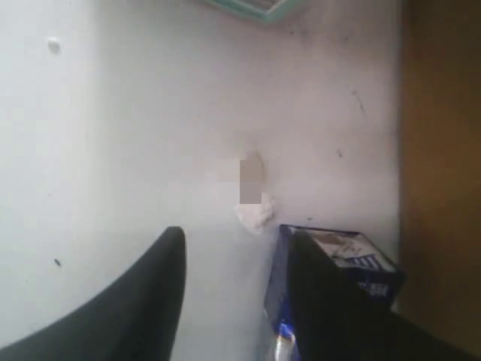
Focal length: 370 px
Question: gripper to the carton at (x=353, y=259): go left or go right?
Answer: Right!

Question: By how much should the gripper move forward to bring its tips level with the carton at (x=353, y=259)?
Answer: 3.3 centimetres.

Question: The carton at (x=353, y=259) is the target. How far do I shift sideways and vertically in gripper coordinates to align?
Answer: Right: 4.9 centimetres, then down: 2.2 centimetres.

